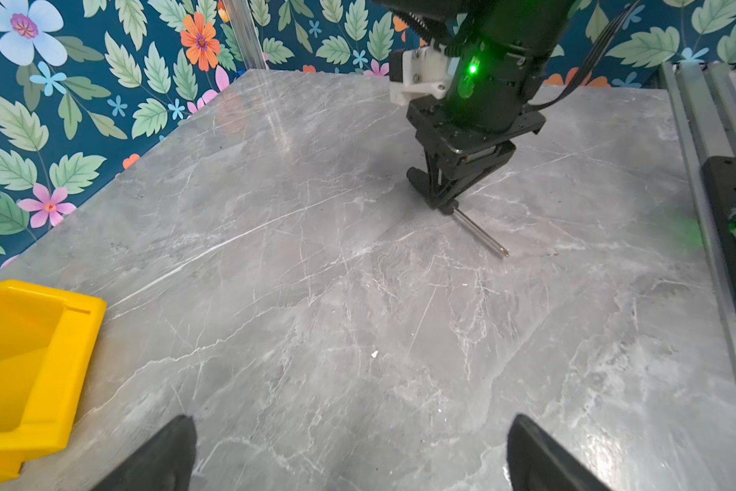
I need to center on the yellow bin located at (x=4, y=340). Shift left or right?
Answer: Left.
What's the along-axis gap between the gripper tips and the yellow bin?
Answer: Around 17.2 cm.
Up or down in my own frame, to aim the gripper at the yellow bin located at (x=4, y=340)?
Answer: Down.
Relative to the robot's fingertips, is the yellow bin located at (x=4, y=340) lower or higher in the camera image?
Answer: Higher.
